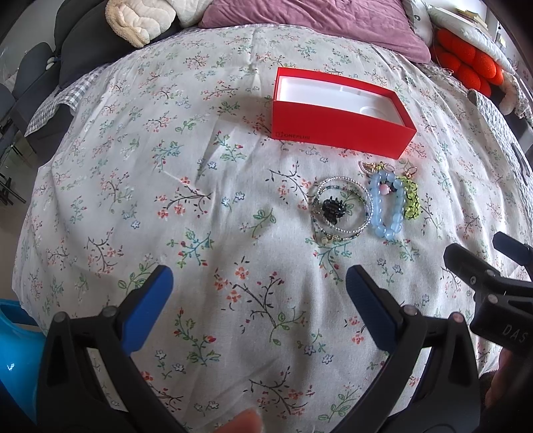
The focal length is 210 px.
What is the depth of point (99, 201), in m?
0.200
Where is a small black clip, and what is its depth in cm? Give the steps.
Position in the image: (329, 208)
Edges: (323, 201), (341, 217)
Size in pixels = sqrt((341 - 323)**2 + (217 - 201)**2) = 24 px
True size ~ 2.3 cm
Distance = focal length * true size / size in pixels = 210 * 2.3 / 24 = 20.1 cm
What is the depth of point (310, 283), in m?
0.157
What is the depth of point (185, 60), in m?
0.335
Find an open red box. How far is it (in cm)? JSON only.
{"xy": [336, 128], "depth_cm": 20.9}
